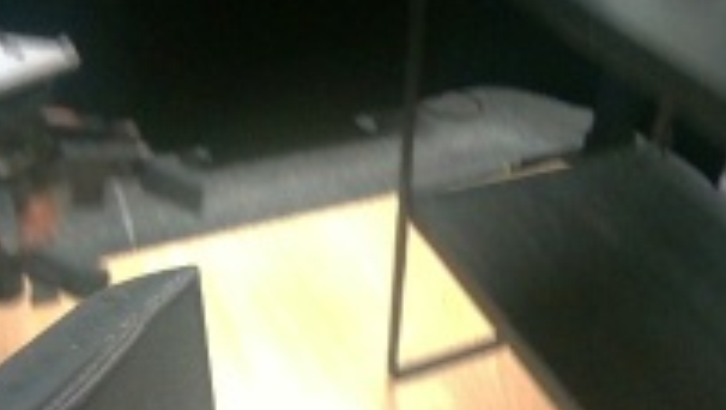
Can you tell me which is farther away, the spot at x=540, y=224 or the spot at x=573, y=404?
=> The spot at x=540, y=224
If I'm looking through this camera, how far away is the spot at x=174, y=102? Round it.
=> 1.53 metres
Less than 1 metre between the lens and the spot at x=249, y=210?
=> No
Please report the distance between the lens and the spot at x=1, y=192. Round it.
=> 0.51 metres
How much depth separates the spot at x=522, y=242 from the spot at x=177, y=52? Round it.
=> 1.02 metres
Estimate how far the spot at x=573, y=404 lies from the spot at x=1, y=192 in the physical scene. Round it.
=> 0.36 metres
